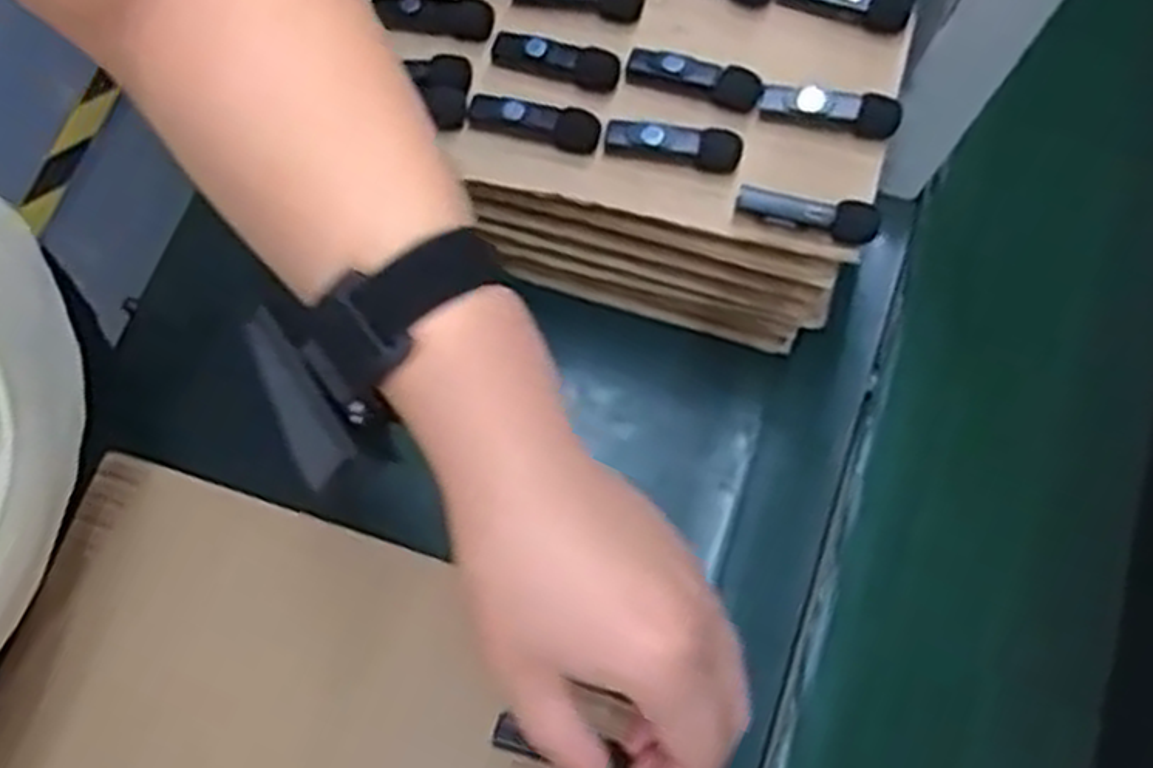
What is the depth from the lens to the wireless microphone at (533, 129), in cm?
56.0
